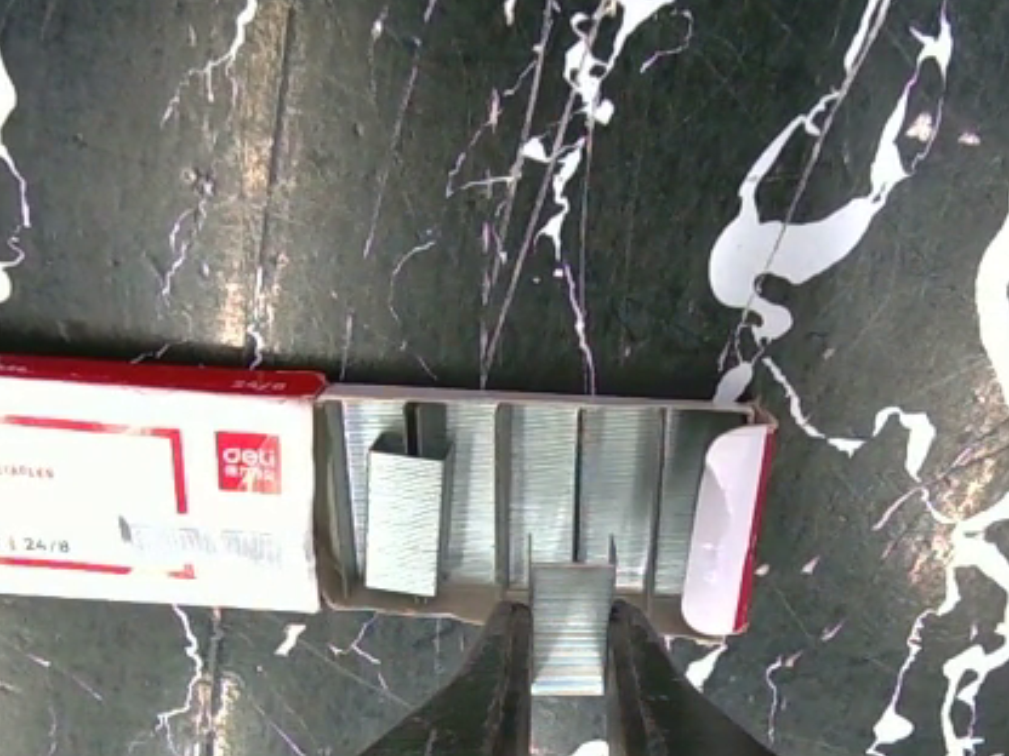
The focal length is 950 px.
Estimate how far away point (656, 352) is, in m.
0.150
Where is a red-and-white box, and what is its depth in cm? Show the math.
Position in the image: (78, 478)
Edges: (82, 598), (97, 361)
Apparent size = √((97 − 82)² + (598 − 361)²) = 237 px
Actual size ≈ 4.0 cm
Distance from the camera = focal length × actual size / apparent size = 950 × 4.0 / 237 = 16.0 cm
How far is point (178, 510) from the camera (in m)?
0.151
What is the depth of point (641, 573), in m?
0.164
